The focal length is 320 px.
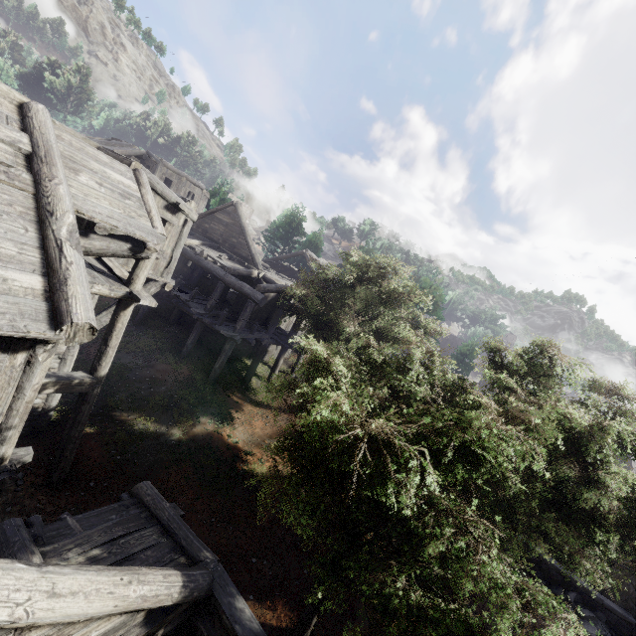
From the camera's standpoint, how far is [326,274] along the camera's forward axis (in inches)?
677

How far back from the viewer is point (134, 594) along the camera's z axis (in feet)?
12.6

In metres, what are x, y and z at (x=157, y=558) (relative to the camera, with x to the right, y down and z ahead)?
(-2.78, 4.17, 5.50)

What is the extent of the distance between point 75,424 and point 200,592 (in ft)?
21.3

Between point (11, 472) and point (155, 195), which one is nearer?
point (11, 472)

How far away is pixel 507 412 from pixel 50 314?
853cm

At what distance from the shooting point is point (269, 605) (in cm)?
821

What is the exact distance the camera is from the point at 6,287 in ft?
15.1

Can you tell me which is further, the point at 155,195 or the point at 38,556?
the point at 155,195

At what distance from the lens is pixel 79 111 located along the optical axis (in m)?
52.0

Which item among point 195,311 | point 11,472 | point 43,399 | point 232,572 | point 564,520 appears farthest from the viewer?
point 195,311

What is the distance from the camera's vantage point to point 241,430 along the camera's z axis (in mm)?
14477

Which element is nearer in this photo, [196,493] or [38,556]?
[38,556]

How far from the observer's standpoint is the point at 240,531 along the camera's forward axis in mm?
9984

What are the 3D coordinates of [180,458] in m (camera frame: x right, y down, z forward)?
(-5.03, 5.14, 11.62)

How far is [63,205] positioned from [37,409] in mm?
7822

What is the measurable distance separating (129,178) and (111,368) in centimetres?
911

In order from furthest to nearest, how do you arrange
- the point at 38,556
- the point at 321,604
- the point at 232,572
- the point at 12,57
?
the point at 12,57
the point at 232,572
the point at 321,604
the point at 38,556

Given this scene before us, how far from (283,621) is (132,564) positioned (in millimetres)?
5048

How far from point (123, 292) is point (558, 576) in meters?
20.8

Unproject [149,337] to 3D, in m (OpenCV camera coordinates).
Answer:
(-9.23, 1.06, 17.42)

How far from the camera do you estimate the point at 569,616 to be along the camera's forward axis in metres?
4.46

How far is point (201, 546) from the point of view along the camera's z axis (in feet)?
19.3
